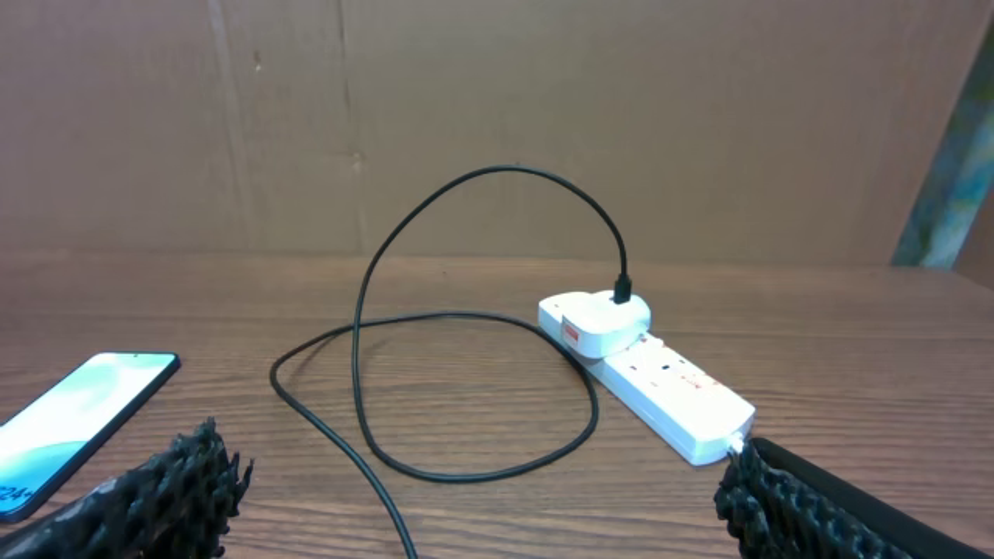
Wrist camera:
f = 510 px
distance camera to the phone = 34.3 cm
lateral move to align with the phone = left 30.0 cm
